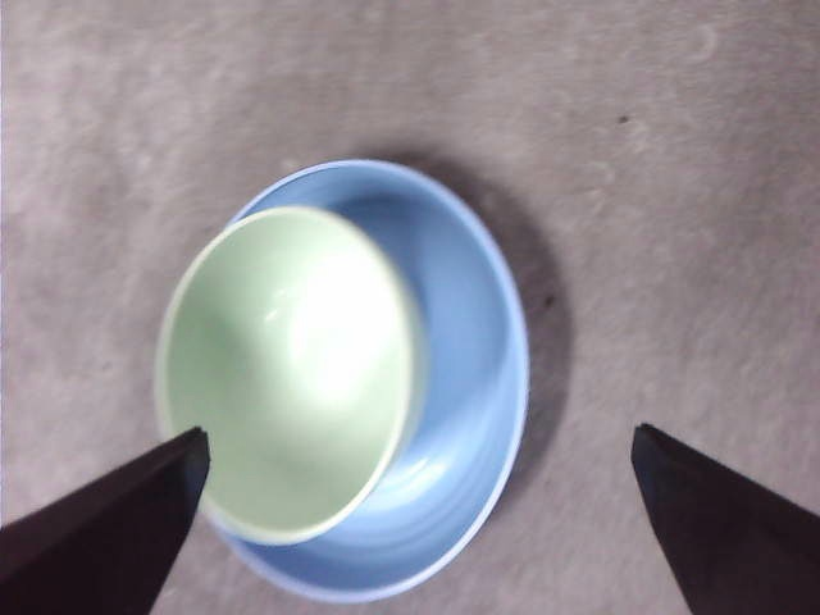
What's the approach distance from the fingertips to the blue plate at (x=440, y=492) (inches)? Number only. 4.4
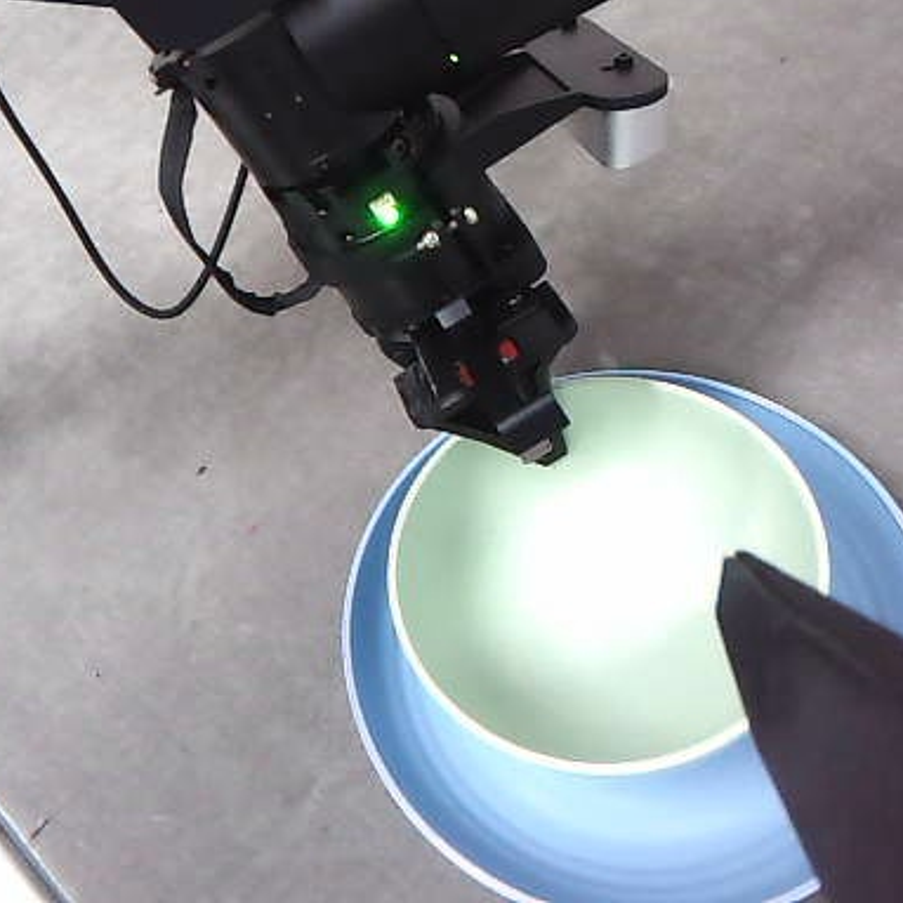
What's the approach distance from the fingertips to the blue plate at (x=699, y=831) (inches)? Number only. 6.2
